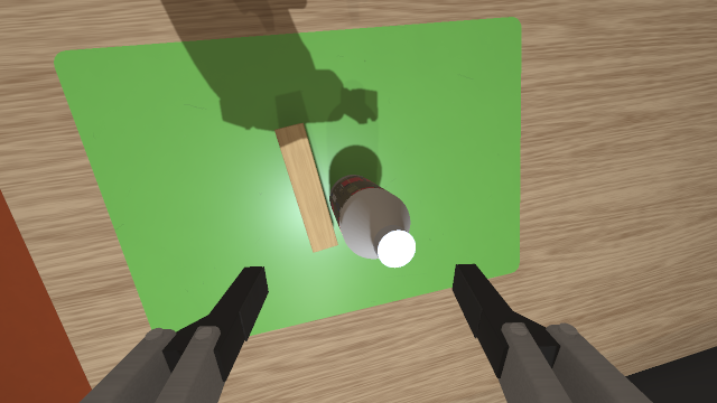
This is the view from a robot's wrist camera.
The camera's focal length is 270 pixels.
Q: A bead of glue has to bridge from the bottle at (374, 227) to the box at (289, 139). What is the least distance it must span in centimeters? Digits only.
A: 0.5
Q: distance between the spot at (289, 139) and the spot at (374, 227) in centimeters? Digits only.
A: 14.8
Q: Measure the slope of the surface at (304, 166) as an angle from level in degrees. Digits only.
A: 0
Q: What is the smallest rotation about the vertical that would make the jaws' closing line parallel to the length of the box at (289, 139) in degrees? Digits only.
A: 77
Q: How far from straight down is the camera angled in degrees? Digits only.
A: 16
